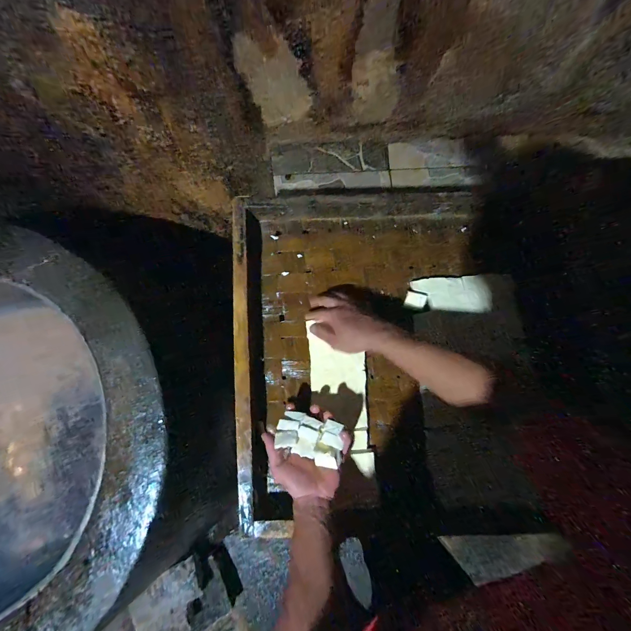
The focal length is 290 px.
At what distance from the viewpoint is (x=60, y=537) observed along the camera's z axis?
0.817m

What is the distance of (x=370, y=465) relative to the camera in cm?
52.3

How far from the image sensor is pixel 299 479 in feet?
1.450

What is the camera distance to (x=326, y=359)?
55.4 centimetres

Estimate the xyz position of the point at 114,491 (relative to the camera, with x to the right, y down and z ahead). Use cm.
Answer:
(-42.4, 37.0, 61.1)

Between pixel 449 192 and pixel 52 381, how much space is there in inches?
47.56

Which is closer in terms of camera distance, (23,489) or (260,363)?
(260,363)

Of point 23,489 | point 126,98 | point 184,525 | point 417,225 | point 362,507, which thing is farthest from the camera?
point 23,489

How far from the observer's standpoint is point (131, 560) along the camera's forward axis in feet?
1.983

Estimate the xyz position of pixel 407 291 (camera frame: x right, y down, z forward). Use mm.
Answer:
(184, -47, 580)

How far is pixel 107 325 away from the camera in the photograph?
0.663 m

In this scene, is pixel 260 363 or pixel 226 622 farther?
pixel 226 622

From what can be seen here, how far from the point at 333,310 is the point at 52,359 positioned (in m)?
0.941

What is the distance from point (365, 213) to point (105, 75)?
633mm

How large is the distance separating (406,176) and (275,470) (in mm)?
849

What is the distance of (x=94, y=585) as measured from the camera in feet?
1.947

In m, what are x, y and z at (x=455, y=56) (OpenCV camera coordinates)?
(0.299, -0.555, 0.622)

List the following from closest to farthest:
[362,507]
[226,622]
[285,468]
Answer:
[285,468] < [362,507] < [226,622]

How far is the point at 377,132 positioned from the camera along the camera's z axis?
783 mm

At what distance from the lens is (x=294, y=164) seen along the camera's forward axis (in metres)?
0.786

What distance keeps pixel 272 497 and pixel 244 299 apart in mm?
364

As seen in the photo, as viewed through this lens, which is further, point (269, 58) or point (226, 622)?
point (226, 622)

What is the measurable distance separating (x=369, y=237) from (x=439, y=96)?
0.412m
